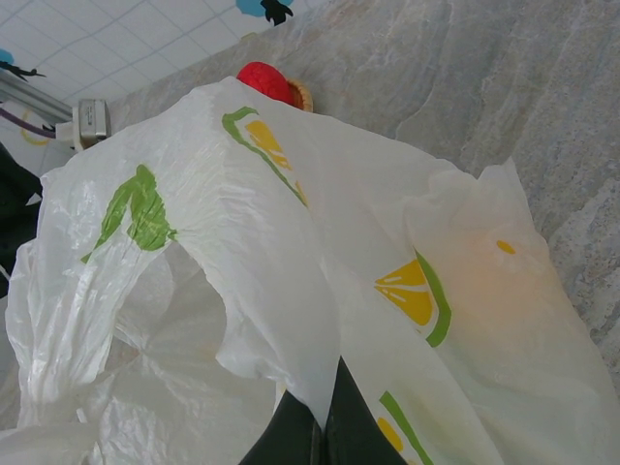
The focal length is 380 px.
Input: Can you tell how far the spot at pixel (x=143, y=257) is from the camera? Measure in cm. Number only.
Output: 13.7
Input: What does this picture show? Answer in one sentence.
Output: A crumpled white plastic bag with green and yellow prints lies on a grey stone-look surface, with dark gripper tips at the bottom edge.
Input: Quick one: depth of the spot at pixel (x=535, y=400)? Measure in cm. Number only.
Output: 22.0
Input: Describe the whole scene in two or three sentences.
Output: A large white plastic bag with green and yellow designs fills much of the view, resting on a grey, stone-patterned surface with the dark tips of a gripper in front of it. A bright red rounded object and something tan beside it peek out from behind the bag. At the top left there are white tiles with some blue and dark decorations, and a small pale device near the edge of the surface.
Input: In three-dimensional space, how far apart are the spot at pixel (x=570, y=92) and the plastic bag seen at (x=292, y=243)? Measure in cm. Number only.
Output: 30.3
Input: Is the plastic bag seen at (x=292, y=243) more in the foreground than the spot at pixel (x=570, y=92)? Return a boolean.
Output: True
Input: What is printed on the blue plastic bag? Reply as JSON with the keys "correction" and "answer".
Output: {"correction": "The plastic bag is white, not blue.", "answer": "Green and yellow shapes are printed on it."}
